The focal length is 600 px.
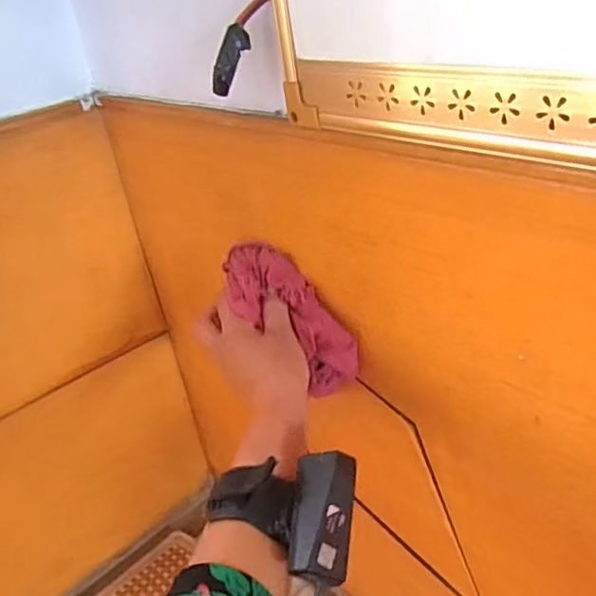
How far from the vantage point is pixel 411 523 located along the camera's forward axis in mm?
561

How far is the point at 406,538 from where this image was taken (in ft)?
1.901

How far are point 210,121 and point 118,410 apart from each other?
17.28 inches

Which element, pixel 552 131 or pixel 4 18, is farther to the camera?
pixel 4 18

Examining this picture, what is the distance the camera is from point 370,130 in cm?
37.2

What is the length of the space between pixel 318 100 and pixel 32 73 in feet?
1.306

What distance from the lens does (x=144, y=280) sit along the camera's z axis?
72.6cm

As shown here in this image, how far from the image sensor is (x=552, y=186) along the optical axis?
0.308 metres

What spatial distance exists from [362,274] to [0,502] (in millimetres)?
547

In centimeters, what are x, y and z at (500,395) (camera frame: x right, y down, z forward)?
(13.6, 6.5, 40.0)

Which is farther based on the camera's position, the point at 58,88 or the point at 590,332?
the point at 58,88

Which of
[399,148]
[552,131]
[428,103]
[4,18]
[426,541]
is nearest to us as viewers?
[552,131]

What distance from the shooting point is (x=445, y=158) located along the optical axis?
13.65 inches

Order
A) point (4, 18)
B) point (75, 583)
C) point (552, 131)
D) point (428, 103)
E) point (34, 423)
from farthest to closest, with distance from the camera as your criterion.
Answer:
1. point (75, 583)
2. point (34, 423)
3. point (4, 18)
4. point (428, 103)
5. point (552, 131)

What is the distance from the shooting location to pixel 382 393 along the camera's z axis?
0.490 meters

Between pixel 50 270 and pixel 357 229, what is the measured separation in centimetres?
40.5

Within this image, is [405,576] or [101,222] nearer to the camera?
[405,576]

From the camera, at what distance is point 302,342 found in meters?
0.476

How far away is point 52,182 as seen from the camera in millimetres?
645

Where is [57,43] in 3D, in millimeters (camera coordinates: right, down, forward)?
(-256, -271, 636)

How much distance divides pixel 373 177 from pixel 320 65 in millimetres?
79

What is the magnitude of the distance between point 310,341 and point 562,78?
26.7 centimetres

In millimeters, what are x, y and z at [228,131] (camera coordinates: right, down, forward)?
(-57, -136, 487)
